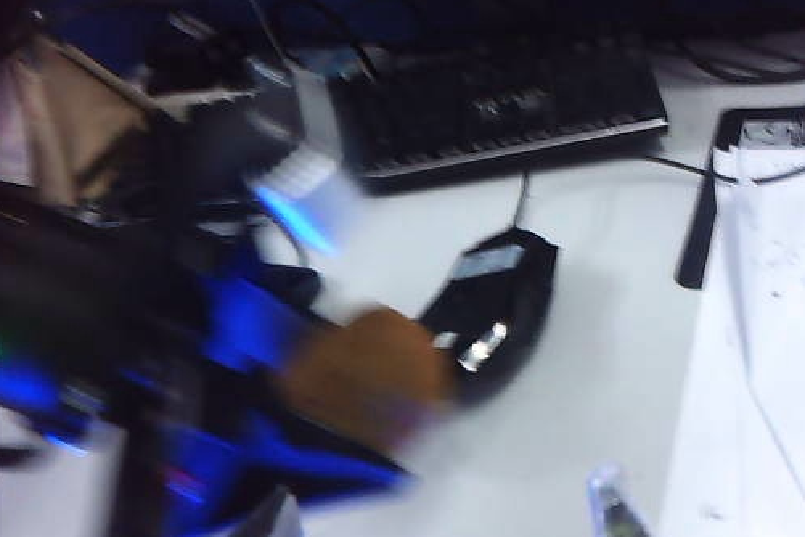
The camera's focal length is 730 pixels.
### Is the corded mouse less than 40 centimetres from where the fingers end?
yep

